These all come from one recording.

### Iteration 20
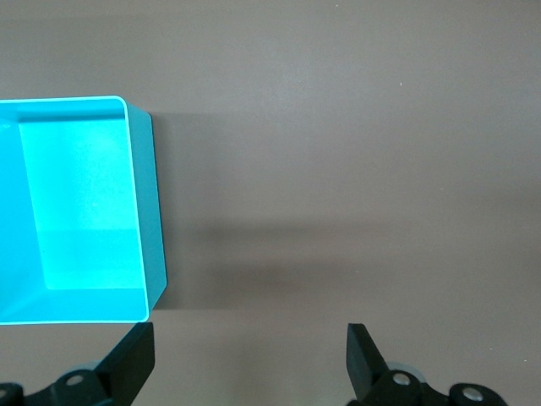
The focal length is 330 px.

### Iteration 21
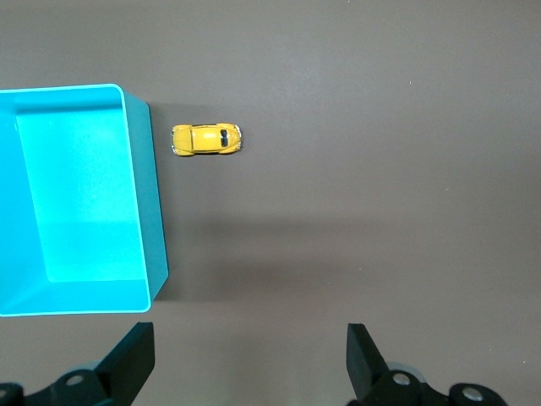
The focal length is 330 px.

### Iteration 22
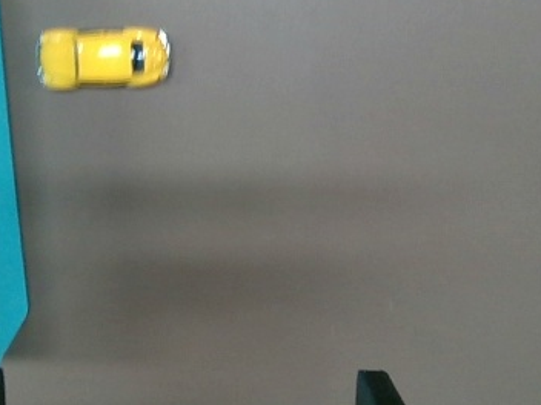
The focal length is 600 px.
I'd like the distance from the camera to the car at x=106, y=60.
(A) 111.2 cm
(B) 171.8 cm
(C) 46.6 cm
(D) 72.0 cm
C
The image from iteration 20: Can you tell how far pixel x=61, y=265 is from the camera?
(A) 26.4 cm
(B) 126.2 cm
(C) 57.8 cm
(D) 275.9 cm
C
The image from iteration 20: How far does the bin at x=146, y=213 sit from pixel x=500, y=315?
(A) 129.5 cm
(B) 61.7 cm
B
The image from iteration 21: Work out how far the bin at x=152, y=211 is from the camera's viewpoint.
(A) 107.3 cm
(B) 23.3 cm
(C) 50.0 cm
C
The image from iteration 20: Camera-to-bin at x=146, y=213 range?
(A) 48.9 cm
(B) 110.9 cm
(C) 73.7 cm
A
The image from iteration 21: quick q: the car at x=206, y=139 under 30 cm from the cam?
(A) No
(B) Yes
A
